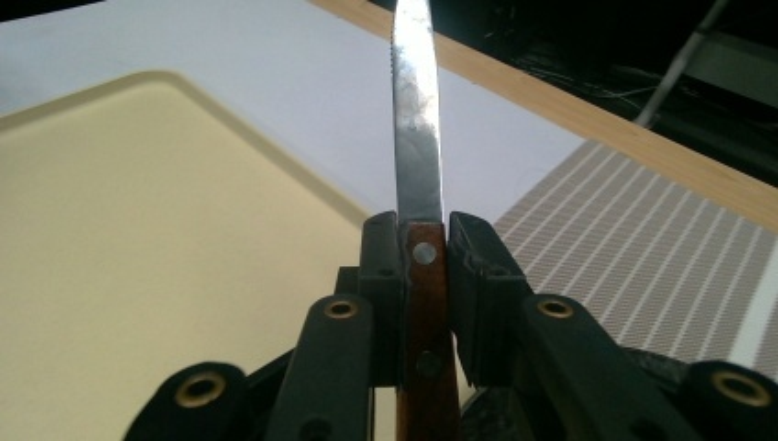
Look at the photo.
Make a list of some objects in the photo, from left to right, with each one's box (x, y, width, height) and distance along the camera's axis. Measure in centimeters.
1. beige tray: [0, 72, 365, 367]; 25.0 cm
2. striped placemat: [495, 141, 283, 238]; 26.4 cm

